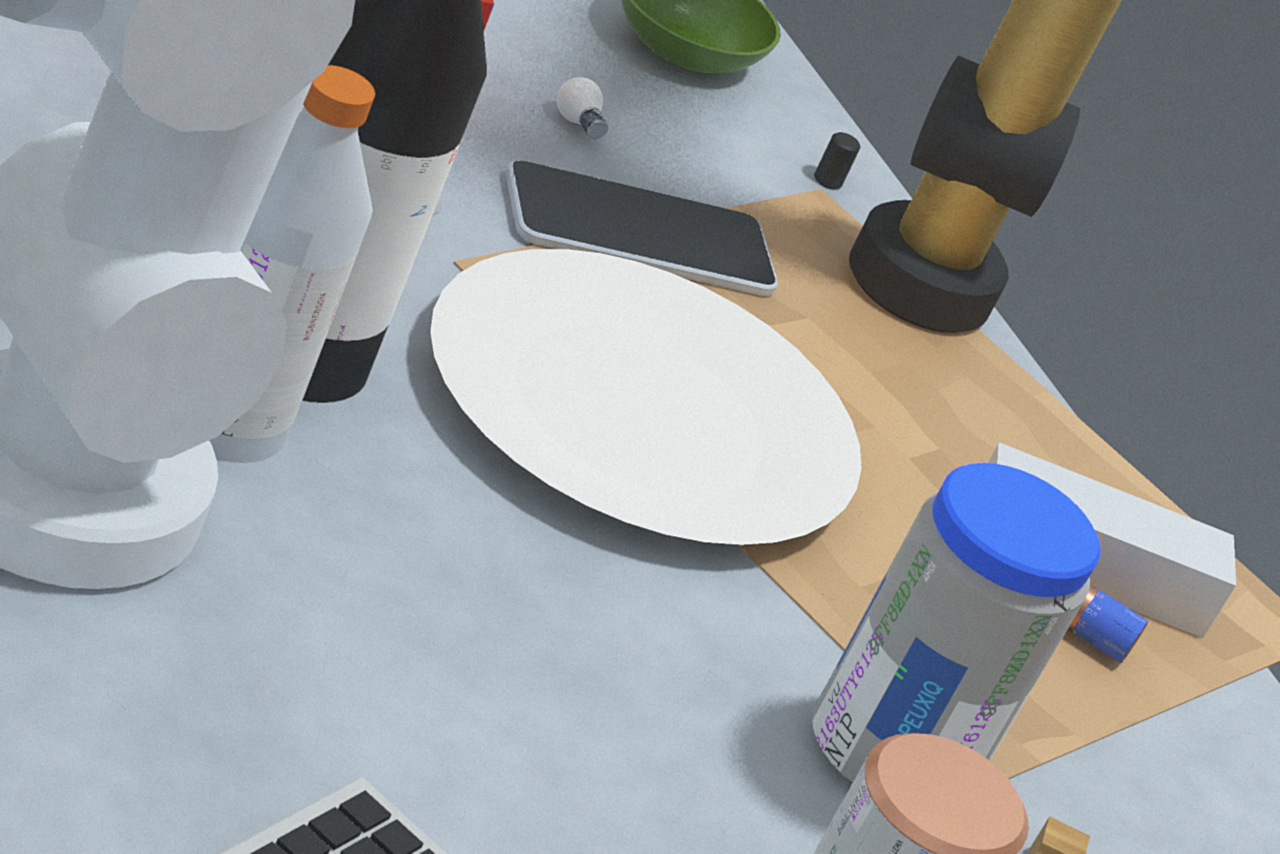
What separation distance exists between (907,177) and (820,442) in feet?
5.892

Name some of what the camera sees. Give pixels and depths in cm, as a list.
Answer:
- bowl (705, 32): 196.5 cm
- cylinder (837, 160): 185.6 cm

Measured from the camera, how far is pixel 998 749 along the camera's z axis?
4.862ft

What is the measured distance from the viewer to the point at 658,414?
1.596m

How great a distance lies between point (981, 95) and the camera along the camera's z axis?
67.42 inches

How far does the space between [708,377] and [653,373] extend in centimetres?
3.4

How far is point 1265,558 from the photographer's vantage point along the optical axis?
3.018 meters

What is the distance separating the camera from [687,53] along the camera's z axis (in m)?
1.889

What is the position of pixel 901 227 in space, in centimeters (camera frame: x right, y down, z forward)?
(15.3, -11.7, 178.0)

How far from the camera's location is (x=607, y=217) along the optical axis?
1.727 m

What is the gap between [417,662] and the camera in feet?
4.523

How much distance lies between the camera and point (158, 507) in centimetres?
134.2

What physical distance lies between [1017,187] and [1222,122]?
84.50 inches

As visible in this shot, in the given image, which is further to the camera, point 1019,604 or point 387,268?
point 387,268

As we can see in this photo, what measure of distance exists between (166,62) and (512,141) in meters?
0.618

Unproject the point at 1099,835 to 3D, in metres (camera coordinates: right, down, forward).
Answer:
(0.220, 0.196, 1.460)

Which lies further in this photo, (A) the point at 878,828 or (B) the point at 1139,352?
(B) the point at 1139,352

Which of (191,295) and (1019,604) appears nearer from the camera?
(191,295)
